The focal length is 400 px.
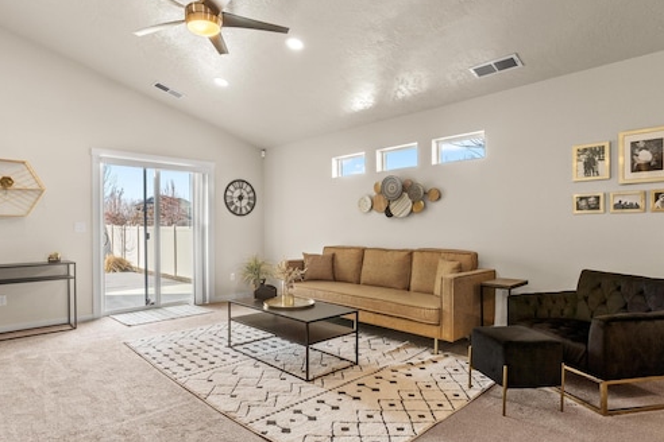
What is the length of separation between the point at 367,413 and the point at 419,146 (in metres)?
3.47

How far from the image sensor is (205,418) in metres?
2.57

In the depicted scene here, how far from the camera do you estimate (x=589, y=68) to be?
386cm

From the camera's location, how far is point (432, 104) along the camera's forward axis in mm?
4941

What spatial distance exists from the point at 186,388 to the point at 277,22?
330cm

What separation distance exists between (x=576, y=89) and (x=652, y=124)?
0.70 meters

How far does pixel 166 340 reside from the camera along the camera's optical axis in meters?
4.30

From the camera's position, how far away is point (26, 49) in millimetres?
4754

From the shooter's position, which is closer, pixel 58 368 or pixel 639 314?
pixel 639 314

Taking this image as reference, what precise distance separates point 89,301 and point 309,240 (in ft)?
10.8

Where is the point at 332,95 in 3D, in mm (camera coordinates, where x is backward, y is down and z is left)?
(-4984, -1566, 7)

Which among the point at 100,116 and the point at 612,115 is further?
the point at 100,116

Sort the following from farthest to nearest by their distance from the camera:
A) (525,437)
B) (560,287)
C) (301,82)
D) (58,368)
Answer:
1. (301,82)
2. (560,287)
3. (58,368)
4. (525,437)

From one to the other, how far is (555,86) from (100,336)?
5.60m

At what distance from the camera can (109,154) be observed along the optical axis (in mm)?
5417

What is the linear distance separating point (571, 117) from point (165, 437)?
4354 millimetres

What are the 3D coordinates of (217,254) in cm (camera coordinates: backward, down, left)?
(-664, 56, 195)

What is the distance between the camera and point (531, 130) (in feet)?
14.0

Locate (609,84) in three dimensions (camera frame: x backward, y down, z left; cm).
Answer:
(-378, -123, -248)

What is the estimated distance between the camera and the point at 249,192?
7099 millimetres

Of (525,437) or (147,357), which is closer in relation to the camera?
(525,437)

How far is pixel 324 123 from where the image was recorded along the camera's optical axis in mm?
5875

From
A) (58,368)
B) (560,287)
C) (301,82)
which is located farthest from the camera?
(301,82)
